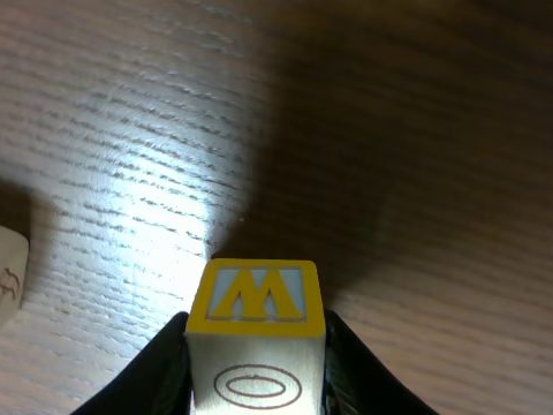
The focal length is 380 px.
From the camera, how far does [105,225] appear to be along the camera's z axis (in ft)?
0.33

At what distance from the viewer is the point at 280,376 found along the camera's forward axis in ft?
0.26

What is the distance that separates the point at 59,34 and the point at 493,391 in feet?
0.51

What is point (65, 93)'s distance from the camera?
86 millimetres

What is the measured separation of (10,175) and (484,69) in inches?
4.68

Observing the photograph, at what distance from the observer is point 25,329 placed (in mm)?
116

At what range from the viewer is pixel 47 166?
0.09m

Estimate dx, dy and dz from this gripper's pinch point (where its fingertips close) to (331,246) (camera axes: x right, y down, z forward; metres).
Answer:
(0.022, -0.024, 0.007)

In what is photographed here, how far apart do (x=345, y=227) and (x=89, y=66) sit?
74mm

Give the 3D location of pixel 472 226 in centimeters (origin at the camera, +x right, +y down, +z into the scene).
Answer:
(5.0, 0.5, 9.9)

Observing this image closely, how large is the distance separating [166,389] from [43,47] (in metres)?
0.08

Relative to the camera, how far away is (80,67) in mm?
84

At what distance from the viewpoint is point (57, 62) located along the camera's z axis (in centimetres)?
8.4

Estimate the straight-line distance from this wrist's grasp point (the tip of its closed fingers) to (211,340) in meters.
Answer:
0.02

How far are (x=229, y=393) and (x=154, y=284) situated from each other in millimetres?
42

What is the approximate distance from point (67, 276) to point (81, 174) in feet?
0.11

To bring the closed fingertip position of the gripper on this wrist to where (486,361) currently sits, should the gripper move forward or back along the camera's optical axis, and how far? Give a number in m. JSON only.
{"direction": "forward", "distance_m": 0.021}

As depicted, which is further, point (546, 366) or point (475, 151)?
point (546, 366)

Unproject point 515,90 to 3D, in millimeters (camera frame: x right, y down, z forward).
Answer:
(52, -26, 85)

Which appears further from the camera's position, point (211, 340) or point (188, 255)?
point (188, 255)

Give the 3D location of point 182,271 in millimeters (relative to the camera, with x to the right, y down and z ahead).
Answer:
(-27, 18, 106)

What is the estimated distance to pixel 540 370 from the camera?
0.12 m

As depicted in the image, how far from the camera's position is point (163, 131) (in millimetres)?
91

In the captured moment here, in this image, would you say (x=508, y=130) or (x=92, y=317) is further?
(x=92, y=317)

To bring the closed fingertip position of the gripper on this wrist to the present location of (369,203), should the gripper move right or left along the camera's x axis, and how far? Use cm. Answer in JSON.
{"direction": "right", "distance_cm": 3.1}
